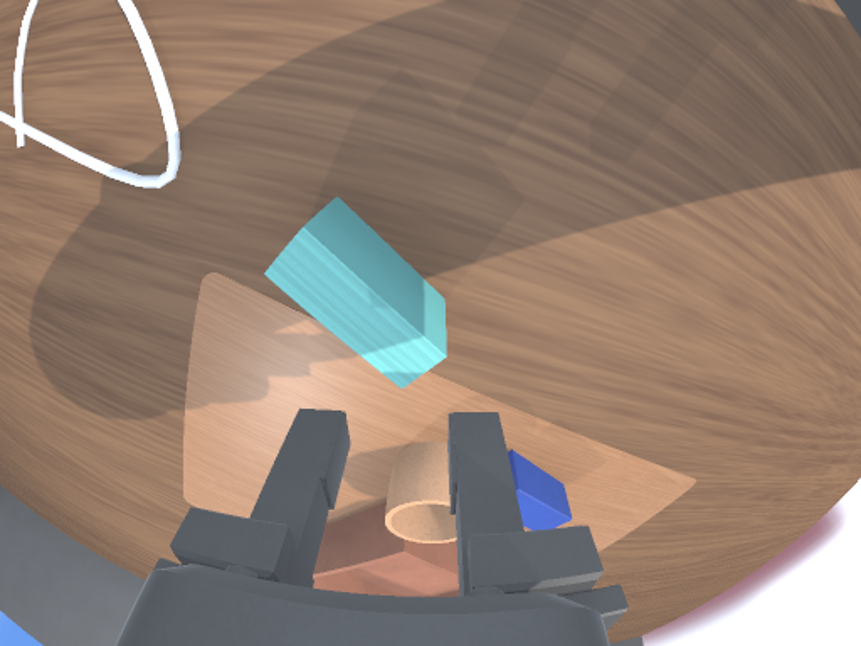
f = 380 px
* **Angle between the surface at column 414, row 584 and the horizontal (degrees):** 0°
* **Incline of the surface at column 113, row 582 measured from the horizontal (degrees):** 90°
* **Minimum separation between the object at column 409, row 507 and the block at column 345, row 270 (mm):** 72 mm
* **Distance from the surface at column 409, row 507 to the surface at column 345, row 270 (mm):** 159 mm
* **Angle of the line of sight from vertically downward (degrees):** 31°
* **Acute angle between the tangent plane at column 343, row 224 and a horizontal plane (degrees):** 90°
